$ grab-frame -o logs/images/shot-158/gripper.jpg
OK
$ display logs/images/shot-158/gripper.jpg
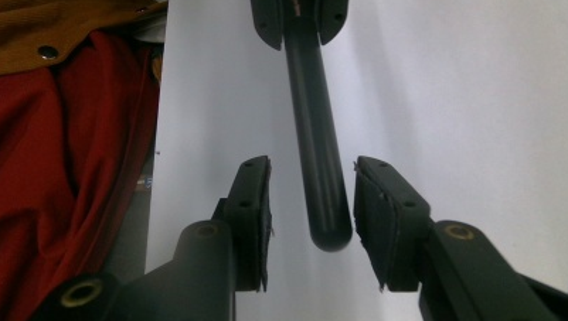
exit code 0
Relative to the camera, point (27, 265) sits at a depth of 0.204 metres.
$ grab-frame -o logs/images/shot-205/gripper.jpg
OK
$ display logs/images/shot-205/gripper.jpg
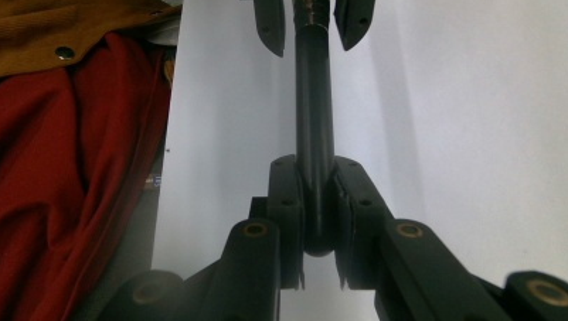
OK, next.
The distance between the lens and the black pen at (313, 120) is 0.086 metres.
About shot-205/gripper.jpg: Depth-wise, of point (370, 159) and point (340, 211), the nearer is point (340, 211).
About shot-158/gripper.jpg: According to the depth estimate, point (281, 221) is 0.158 metres from the camera.
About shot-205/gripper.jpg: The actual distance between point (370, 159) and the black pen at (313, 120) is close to 0.080 metres.
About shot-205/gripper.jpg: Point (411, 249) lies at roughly 0.060 metres from the camera.
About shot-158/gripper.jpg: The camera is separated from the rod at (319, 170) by 0.099 metres.
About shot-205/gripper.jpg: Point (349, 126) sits 0.163 metres from the camera.
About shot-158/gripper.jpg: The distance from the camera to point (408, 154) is 0.153 metres.
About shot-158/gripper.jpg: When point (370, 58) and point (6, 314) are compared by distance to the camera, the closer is point (370, 58).
